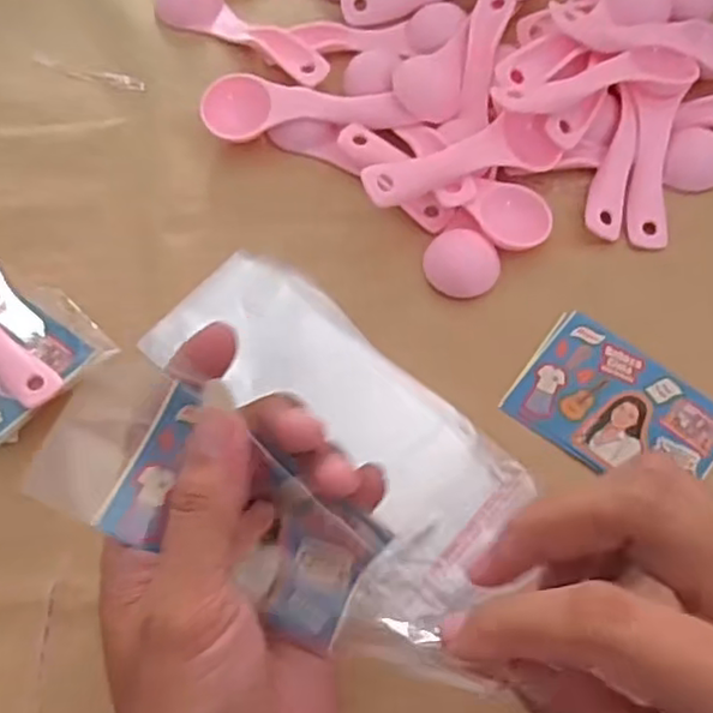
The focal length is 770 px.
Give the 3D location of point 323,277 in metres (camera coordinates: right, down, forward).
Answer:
(-0.016, -0.037, 0.377)

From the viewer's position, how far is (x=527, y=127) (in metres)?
0.389

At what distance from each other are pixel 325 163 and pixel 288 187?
2.3 cm

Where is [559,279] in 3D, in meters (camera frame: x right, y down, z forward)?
(0.099, -0.036, 0.378)

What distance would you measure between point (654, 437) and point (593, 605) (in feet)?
0.571

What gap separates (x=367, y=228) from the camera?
1.269 ft

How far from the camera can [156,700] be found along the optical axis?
8.59 inches

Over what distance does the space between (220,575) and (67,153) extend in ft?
0.900

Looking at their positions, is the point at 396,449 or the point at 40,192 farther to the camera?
the point at 40,192

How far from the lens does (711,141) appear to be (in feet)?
1.320

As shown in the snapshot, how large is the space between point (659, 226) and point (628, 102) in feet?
0.215

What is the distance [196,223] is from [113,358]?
3.27 inches

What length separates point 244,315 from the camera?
1.208 ft

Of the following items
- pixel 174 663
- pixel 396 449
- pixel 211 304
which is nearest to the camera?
pixel 174 663

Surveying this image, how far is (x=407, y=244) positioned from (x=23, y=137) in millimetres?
212

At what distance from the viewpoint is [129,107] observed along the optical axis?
16.66 inches

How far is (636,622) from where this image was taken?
0.184 metres

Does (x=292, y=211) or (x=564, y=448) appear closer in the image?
(x=564, y=448)

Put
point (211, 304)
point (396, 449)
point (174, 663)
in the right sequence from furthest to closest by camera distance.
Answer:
point (211, 304)
point (396, 449)
point (174, 663)

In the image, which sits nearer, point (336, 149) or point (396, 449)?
point (396, 449)

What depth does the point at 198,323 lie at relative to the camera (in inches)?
14.39

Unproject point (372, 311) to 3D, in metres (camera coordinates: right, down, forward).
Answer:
(0.008, -0.020, 0.370)

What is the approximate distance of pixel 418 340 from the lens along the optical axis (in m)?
0.364
